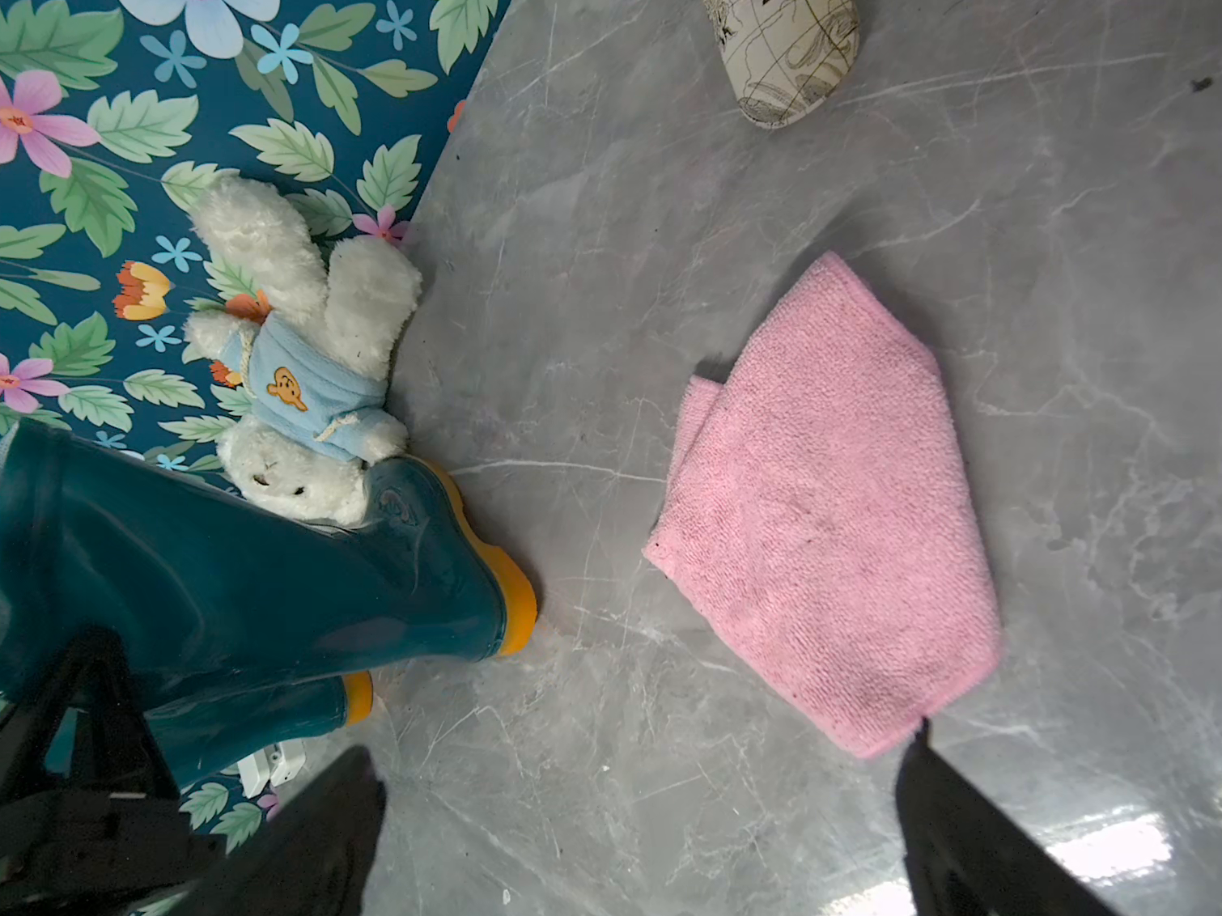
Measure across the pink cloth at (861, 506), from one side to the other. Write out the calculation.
Actual size ≈ 14.2 cm
Opposite edges: (722, 638), (951, 421)
Apparent size = √((951 - 722)² + (638 - 421)²) = 315 px
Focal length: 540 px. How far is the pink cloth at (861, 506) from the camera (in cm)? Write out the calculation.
Distance = focal length · actual size / apparent size = 540 · 14.2 / 315 = 24.3 cm
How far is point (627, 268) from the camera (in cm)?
34.5
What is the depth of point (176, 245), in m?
0.44
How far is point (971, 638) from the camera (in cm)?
21.6
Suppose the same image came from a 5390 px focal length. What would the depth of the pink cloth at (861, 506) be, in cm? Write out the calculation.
Distance = focal length · actual size / apparent size = 5390 · 14.2 / 315 = 243.0 cm
